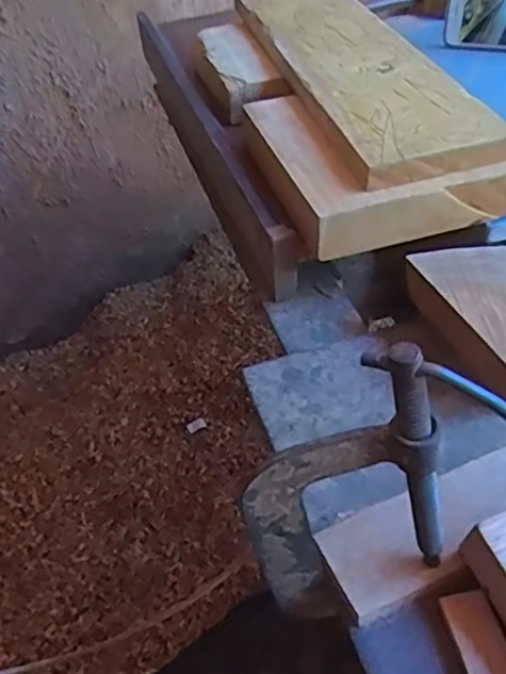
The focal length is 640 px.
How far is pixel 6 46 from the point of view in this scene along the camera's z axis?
3.027 feet

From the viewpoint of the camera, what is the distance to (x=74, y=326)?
1.32 m

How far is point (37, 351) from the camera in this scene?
131.8cm

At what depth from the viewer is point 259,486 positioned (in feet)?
0.82

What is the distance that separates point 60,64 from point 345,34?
21.85 inches

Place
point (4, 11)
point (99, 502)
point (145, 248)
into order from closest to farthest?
point (4, 11), point (99, 502), point (145, 248)

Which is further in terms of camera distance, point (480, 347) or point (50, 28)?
point (50, 28)

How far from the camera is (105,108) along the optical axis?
103.4 cm

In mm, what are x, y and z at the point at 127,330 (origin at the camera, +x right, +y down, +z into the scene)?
(-245, -13, 1250)

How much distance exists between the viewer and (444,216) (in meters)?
0.44

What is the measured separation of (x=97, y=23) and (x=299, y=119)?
23.68 inches

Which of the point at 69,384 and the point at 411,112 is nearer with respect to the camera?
the point at 411,112

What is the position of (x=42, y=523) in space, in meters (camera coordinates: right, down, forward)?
(-0.350, 0.309, 1.073)

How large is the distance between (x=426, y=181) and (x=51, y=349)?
1046 mm

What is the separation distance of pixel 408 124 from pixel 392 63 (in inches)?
4.24

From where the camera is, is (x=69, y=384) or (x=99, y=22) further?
(x=69, y=384)

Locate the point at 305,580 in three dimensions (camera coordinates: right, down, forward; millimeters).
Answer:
(25, 118, 312)

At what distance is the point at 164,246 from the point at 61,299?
0.23 m

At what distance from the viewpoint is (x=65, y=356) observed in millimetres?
1299

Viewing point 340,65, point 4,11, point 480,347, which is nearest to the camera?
point 480,347

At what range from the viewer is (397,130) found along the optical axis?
44.4 centimetres

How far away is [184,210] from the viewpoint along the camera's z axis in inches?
48.45

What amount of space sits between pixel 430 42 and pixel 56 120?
58.3 centimetres
